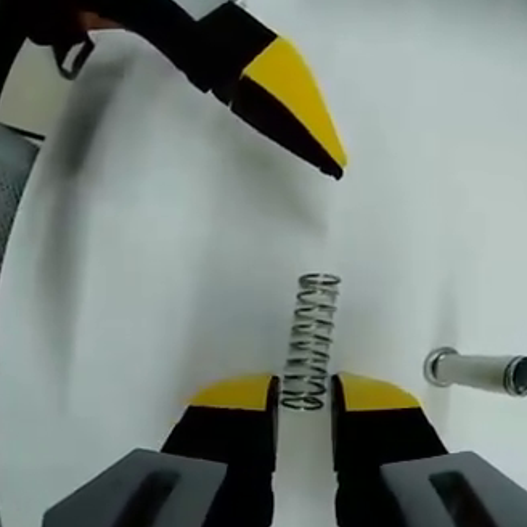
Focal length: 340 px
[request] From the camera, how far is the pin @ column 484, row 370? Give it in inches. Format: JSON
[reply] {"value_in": 3.3}
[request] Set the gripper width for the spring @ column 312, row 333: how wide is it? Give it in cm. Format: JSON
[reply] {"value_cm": 1.6}
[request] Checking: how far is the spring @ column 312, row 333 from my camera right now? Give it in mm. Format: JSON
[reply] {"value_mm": 123}
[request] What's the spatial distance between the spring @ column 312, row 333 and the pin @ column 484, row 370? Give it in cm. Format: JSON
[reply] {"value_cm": 6.4}
